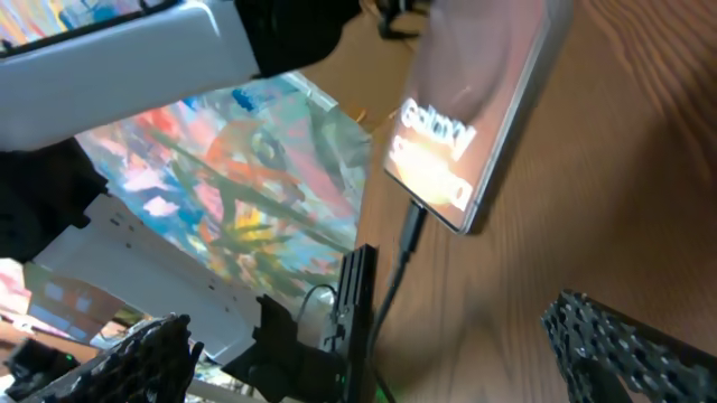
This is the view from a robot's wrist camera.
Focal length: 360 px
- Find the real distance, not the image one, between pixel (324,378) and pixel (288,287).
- 48.0 inches
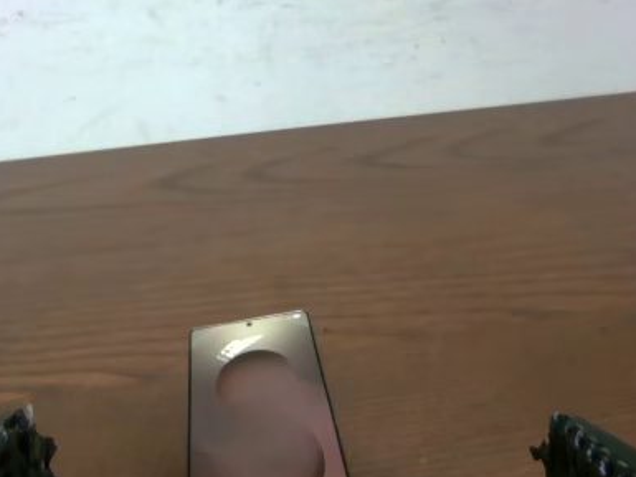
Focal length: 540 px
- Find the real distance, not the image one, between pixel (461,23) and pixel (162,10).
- 12.4 inches
